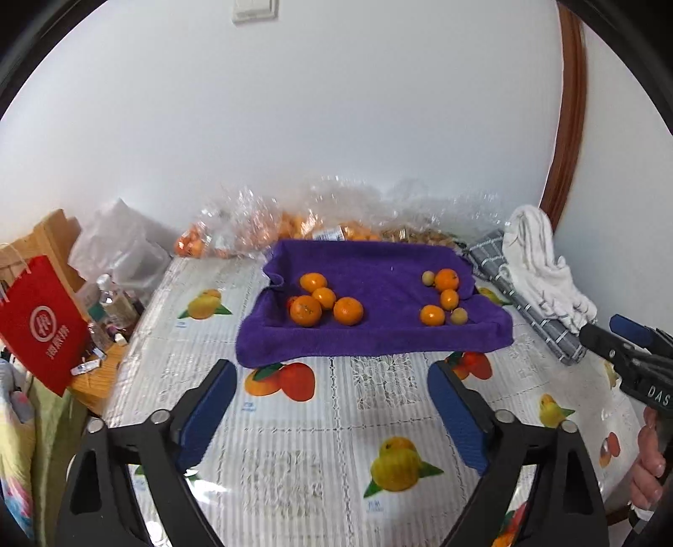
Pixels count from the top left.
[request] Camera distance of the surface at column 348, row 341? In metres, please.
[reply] 0.306 m
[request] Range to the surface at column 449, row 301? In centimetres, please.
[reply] 36.7 cm
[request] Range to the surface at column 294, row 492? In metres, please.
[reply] 0.188 m
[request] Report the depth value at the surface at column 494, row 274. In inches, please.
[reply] 16.7 in
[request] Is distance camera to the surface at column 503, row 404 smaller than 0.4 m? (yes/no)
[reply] yes
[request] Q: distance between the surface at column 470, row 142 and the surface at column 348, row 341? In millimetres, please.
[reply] 519 mm
